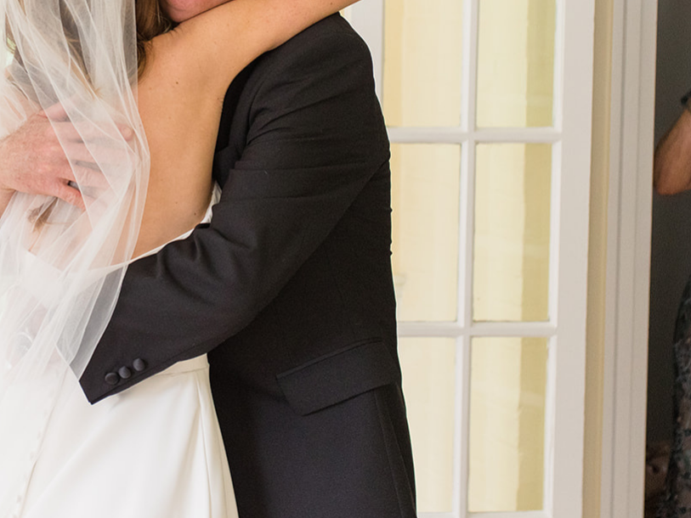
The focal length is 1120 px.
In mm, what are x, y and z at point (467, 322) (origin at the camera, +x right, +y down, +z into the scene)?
(288, 148, 2647)

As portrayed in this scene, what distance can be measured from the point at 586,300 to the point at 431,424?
1.56 feet

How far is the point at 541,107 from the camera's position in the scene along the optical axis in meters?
2.65

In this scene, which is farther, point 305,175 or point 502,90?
point 502,90

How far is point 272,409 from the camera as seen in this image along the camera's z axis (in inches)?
62.3

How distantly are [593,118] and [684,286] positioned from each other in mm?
1457

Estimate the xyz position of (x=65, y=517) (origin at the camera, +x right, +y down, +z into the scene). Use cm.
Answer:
(-35, 32, 142)

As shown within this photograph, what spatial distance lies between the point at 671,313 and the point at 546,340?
147 centimetres

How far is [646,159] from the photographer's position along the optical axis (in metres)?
2.79

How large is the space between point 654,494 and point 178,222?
8.82 ft

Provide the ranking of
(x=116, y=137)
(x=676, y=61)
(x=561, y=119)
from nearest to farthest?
1. (x=116, y=137)
2. (x=561, y=119)
3. (x=676, y=61)

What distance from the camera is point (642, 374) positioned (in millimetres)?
2863

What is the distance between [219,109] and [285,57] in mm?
111

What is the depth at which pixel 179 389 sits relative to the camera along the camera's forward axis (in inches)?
58.8

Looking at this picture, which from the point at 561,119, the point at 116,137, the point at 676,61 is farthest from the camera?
the point at 676,61

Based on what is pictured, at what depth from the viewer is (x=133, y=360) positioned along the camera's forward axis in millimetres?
1421

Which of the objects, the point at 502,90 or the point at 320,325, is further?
the point at 502,90

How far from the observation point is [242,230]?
4.58 feet

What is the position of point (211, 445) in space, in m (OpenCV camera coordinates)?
(-0.18, 0.24, 1.49)

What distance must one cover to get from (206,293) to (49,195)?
250mm

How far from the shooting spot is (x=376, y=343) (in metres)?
1.59

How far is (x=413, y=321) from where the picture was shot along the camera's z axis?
267 centimetres

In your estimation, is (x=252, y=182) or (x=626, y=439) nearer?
(x=252, y=182)
